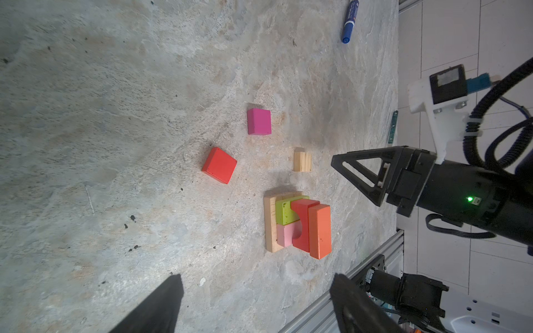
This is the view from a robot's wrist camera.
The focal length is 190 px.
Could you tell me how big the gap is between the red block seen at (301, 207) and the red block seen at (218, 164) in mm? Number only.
93
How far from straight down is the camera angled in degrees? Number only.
41
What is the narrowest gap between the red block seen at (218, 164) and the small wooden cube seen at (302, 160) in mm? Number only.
122
